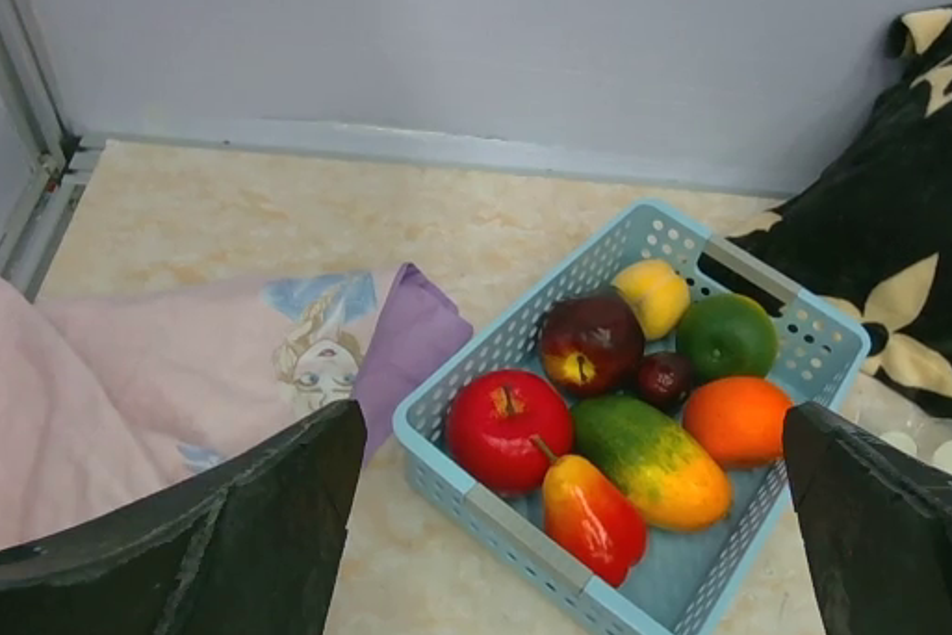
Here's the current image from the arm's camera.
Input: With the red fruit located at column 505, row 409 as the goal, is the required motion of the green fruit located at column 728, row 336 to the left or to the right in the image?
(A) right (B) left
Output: (B)
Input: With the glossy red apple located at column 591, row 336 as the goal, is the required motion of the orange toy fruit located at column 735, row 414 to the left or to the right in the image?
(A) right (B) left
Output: (B)
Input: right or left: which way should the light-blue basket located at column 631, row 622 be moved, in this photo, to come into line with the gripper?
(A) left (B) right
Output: (A)
